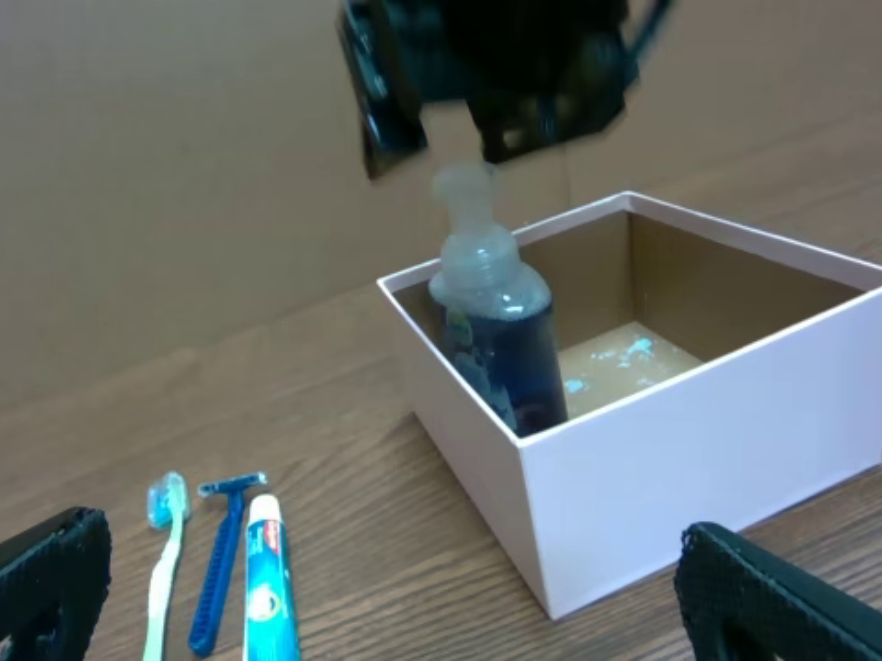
Suppose the right side of the image were blacked out. Would the toothpaste tube at (269, 634) be hidden?

no

If the bottle at (489, 292) were exchanged with the toothpaste tube at (269, 634), would the bottle at (489, 292) have to travel leftward in the camera's view?

yes

